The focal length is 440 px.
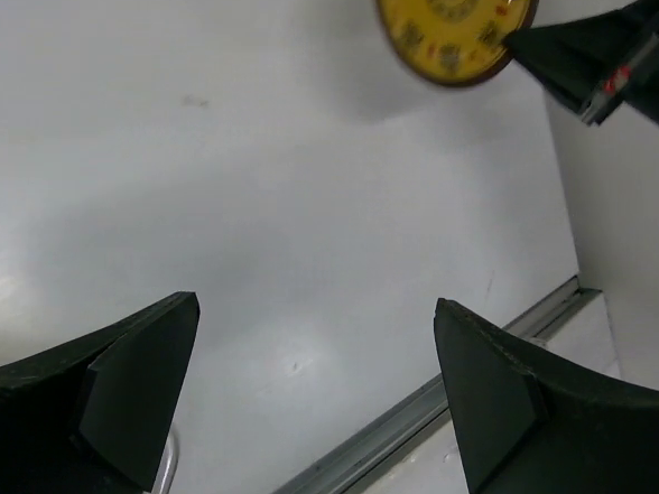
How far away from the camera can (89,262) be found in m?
0.356

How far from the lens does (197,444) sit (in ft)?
1.311

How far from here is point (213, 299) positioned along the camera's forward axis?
0.411m

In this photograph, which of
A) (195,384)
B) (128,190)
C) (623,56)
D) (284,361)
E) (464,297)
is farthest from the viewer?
(464,297)

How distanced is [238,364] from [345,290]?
0.464 feet

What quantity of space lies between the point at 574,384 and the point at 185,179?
378 millimetres

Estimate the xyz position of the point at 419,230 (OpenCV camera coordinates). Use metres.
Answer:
(0.112, -0.021, 0.550)

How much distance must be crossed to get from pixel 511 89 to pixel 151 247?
556 millimetres

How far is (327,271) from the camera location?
0.478m

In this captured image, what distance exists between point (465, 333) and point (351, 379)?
1.310 ft

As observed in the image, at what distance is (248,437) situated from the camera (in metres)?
0.426

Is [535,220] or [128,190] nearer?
[128,190]

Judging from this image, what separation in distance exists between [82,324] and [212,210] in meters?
0.145

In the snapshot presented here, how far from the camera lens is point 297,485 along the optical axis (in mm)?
455

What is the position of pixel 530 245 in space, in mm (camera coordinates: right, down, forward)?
(309, -1, 673)

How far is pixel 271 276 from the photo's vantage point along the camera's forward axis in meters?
0.443

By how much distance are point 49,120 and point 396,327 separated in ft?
1.320

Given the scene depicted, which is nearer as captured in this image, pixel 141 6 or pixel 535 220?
pixel 141 6

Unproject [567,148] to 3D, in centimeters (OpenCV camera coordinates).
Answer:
(40.3, -16.7, 74.1)

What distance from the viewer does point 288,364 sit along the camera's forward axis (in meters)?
0.451

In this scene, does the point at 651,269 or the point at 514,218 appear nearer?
the point at 514,218

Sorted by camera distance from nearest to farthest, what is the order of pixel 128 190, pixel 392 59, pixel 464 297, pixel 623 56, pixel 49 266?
pixel 623 56 < pixel 49 266 < pixel 128 190 < pixel 392 59 < pixel 464 297

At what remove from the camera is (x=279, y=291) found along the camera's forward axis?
1.466 ft
